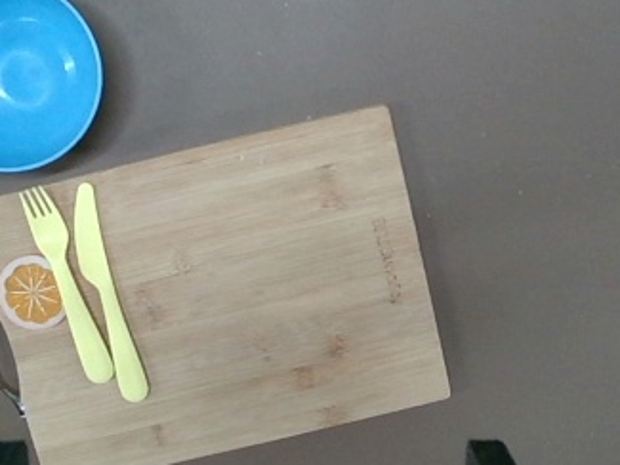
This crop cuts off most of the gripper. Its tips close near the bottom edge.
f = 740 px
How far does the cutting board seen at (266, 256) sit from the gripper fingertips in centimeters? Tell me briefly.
40.1 cm in a straight line.
